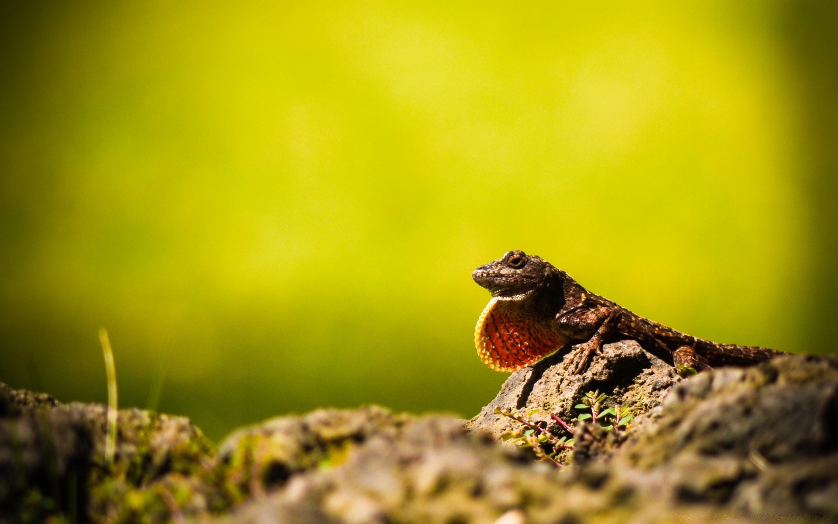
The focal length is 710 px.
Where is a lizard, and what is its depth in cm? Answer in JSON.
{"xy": [577, 321], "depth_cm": 16.6}
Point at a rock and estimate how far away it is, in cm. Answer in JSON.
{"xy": [570, 389], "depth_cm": 15.0}
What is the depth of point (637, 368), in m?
0.154
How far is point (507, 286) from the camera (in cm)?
17.1
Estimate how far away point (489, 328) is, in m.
0.180
